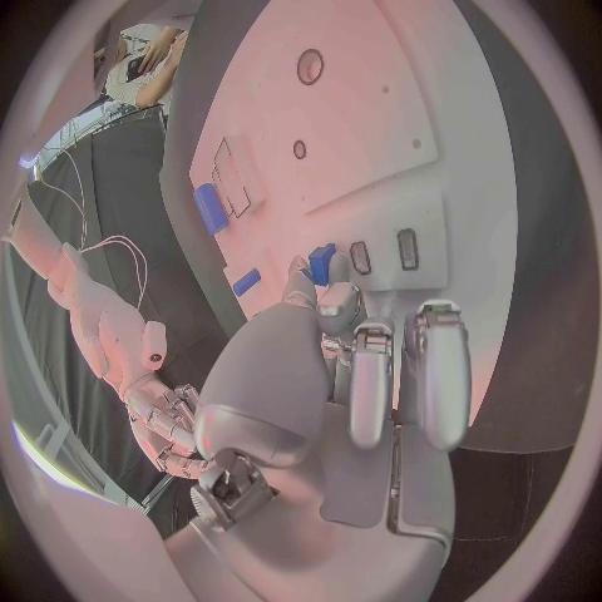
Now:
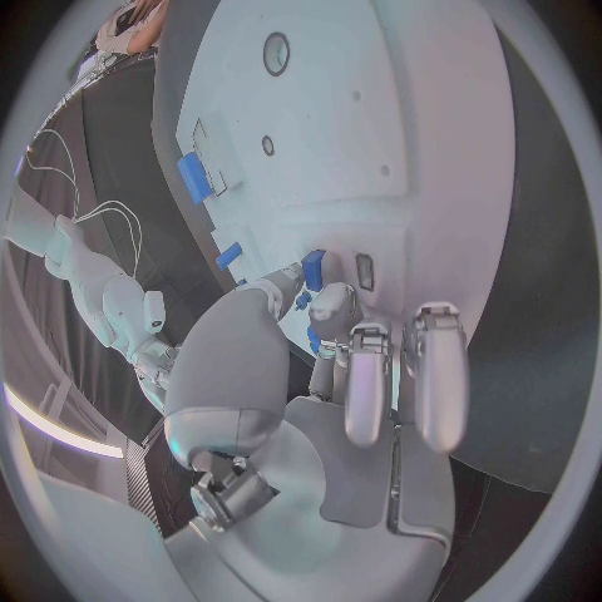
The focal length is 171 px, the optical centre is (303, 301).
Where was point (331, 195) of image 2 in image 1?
[368, 179]
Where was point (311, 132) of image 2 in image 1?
[346, 125]
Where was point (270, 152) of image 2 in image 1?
[301, 155]
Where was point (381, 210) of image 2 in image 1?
[415, 183]
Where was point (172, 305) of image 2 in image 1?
[174, 360]
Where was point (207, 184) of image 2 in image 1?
[224, 213]
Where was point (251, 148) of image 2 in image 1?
[278, 160]
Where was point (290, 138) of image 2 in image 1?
[324, 136]
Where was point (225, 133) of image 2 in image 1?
[248, 152]
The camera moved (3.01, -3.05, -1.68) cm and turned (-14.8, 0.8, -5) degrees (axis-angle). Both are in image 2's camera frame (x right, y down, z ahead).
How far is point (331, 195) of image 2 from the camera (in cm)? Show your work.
In image 1: (368, 179)
Lens distortion: too large to triangulate
Estimated depth ≈ 9.3 cm
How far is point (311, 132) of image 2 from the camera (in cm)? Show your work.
In image 1: (346, 125)
Lens distortion: too large to triangulate
Estimated depth ≈ 7.6 cm
